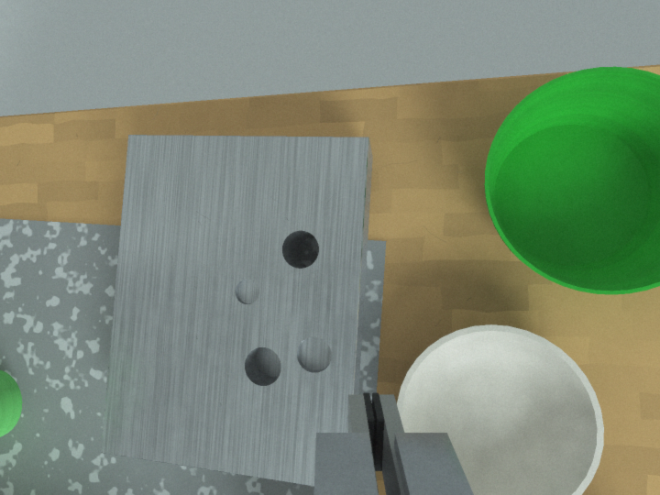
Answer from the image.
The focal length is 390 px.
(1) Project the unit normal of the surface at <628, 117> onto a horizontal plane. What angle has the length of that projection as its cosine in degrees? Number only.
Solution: 20
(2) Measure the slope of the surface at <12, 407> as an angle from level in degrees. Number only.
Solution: 84
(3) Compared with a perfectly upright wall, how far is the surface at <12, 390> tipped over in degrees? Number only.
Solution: 5
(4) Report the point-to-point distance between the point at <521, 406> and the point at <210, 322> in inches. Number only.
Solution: 7
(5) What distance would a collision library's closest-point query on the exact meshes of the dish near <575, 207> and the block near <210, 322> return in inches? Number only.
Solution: 2
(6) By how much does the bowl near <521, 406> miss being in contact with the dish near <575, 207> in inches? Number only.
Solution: 1
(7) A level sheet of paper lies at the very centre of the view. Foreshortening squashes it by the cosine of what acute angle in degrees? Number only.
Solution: 10
